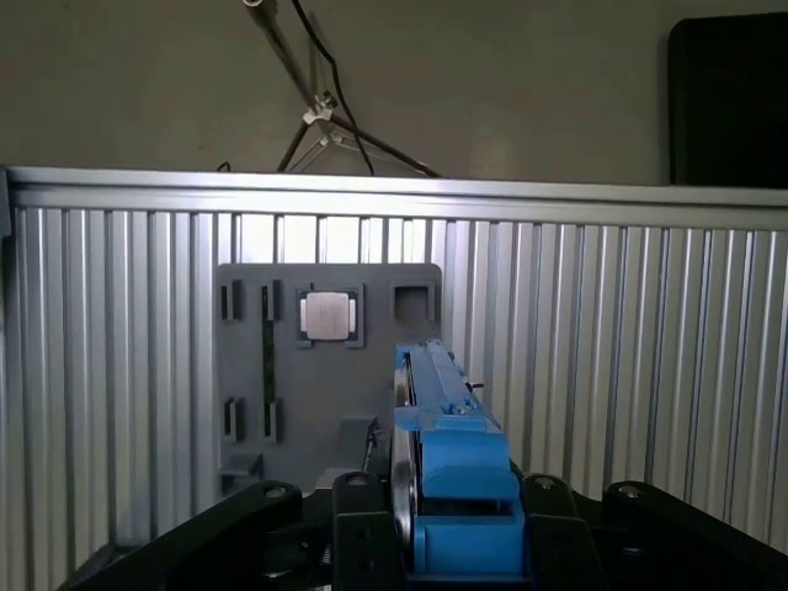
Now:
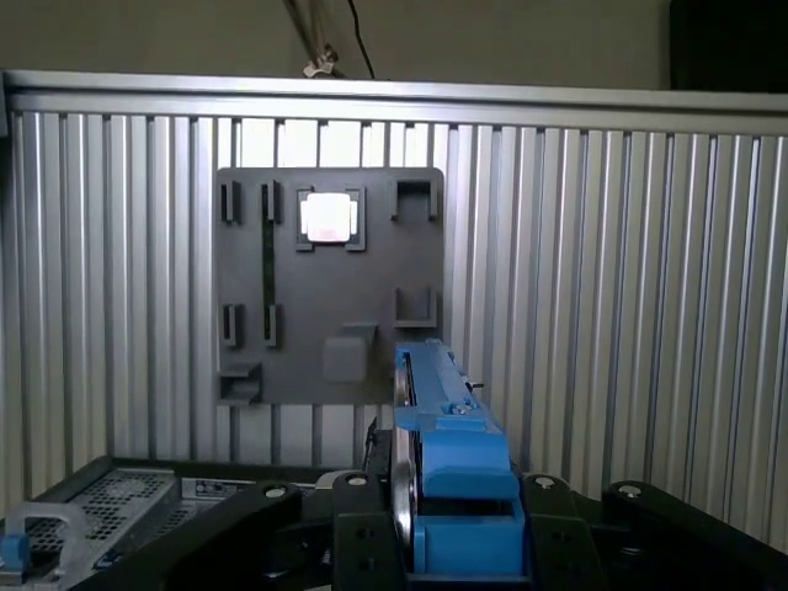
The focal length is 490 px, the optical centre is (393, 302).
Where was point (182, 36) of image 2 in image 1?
[182, 68]
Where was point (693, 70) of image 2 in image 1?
[691, 107]
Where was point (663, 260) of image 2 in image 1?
[657, 351]
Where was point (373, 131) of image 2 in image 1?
[371, 226]
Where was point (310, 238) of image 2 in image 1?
[310, 335]
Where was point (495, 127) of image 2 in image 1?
[492, 222]
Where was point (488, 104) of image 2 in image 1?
[484, 199]
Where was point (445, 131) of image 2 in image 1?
[442, 226]
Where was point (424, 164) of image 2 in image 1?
[421, 259]
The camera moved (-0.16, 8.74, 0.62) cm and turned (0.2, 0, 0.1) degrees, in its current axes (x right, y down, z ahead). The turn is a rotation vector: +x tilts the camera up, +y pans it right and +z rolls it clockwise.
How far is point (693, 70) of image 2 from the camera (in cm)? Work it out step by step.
Same point in image 1: (691, 107)
Lens distortion: small
Without the rotation = (691, 107) rotated by (-0.2, 0, -0.1) degrees = (690, 108)
Parallax in y = 108 - 70 = 38 px
Pixels from centre = 108 - 302 = -194 px
Depth = (focal length × move down - pixels from centre × move ahead) / parallax = (490 × 8.74 - (-194) × 0.62) / 38 = (4282.6 - (-120.28)) / 38 = 4402.88 / 38 = 115.9 cm
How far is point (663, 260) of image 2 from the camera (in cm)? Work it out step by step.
Same point in image 1: (657, 351)
Lens distortion: small
Without the rotation = (657, 351) rotated by (-0.2, 0, -0.1) degrees = (657, 352)
Parallax in y = 352 - 260 = 92 px
Pixels from centre = 352 - 302 = 50 px
Depth = (focal length × move down - pixels from centre × move ahead) / parallax = (490 × 8.74 - 50 × 0.62) / 92 = (4282.6 - 31) / 92 = 4251.6 / 92 = 46.2 cm
